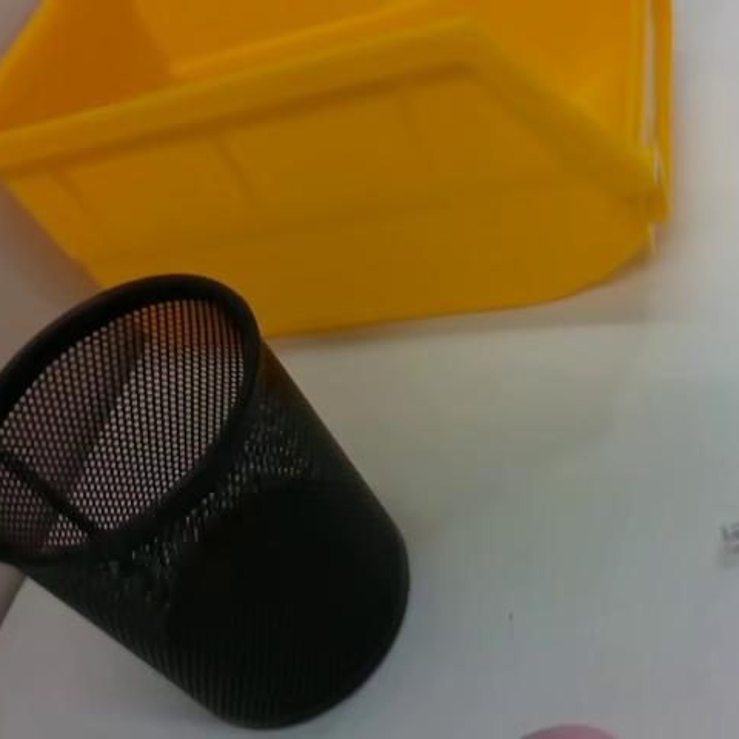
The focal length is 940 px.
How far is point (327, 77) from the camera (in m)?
0.255
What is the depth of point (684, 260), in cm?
32.1
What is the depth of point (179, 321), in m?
0.254
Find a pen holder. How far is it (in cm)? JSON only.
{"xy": [179, 508], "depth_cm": 19.8}
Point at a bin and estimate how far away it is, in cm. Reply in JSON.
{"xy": [350, 168], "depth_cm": 28.7}
